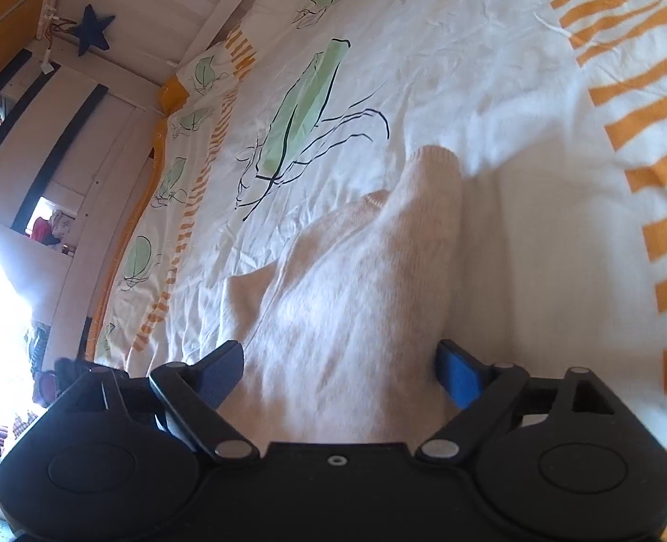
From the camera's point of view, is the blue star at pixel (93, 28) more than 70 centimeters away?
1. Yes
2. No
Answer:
1
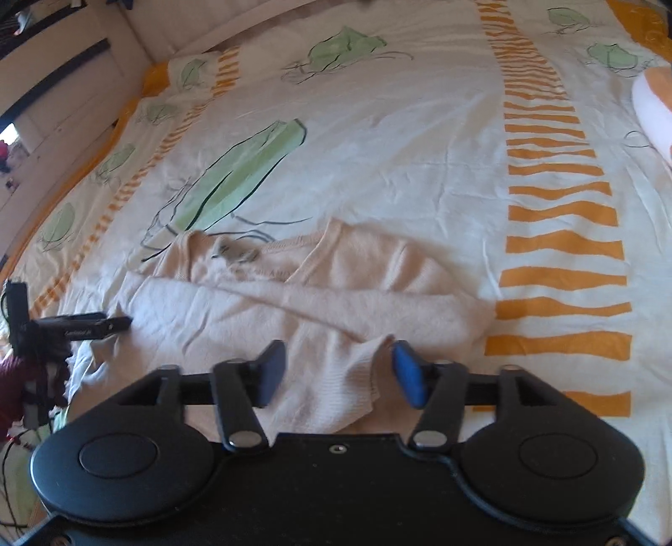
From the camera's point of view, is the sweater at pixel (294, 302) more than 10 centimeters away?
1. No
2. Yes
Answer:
2
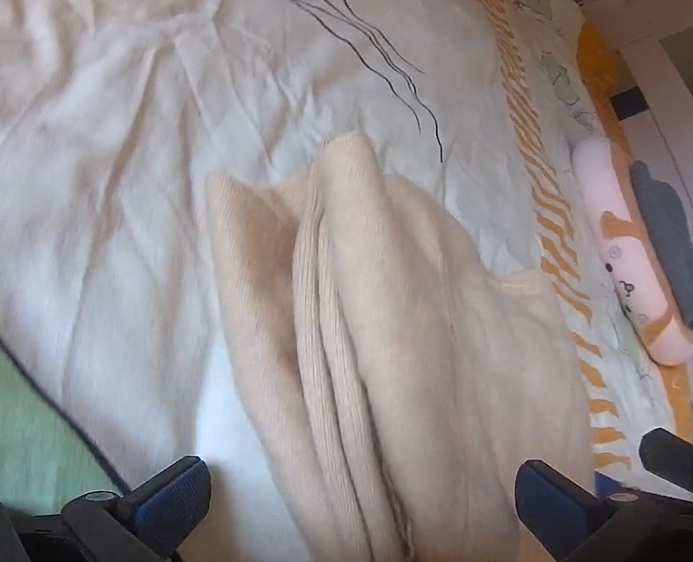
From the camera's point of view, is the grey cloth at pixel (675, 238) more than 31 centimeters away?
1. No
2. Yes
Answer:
2
